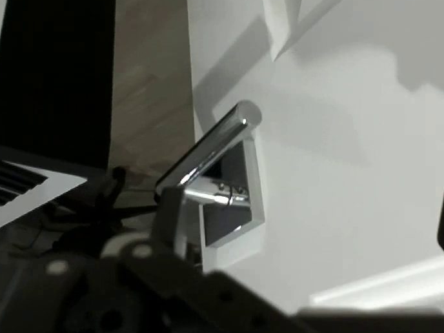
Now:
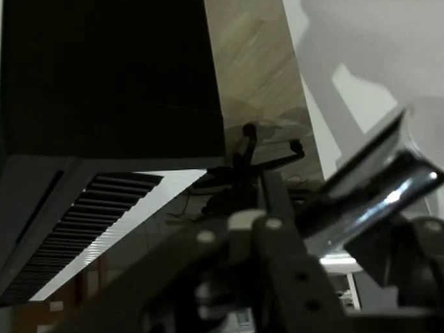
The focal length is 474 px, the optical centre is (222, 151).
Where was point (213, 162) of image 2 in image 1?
[94, 176]
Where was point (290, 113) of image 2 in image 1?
[160, 165]
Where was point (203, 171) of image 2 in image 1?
[83, 181]
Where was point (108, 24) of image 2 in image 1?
[33, 39]
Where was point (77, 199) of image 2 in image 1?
out of view
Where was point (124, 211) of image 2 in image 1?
out of view
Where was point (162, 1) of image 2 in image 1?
[81, 33]
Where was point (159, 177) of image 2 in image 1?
[44, 178]
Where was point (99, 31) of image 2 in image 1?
[24, 43]
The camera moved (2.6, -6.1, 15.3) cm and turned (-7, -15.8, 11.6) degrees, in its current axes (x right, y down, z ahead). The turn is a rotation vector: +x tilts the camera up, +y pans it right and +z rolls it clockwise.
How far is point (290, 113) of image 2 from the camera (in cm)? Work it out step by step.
In image 1: (160, 165)
Lens distortion: small
Corrected for the turn = (160, 165) rotated by (7, 15.8, -11.6) degrees = (289, 106)
Disparity in y = 106 - 113 = -7 px, too small to triangulate
Depth by eye ~ 287.5 cm
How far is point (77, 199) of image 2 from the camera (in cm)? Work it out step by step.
In image 1: out of view, so can't triangulate
Depth by eye ~ 74.1 cm
